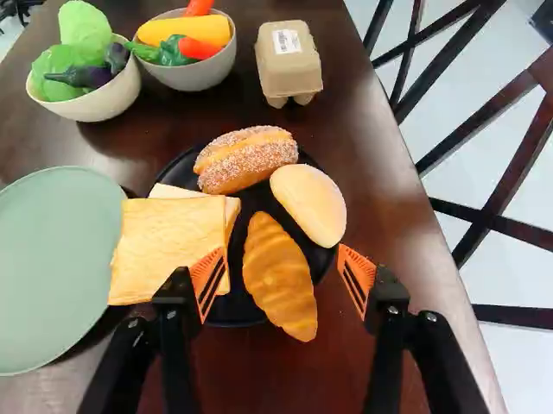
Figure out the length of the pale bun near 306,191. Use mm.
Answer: ~105mm
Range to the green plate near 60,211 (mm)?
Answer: ~272mm
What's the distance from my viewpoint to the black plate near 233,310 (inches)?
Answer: ~8.9in
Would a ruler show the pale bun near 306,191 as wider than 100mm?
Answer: no
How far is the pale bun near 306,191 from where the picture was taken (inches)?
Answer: ~8.9in
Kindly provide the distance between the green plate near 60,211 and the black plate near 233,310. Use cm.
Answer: ~27.4cm
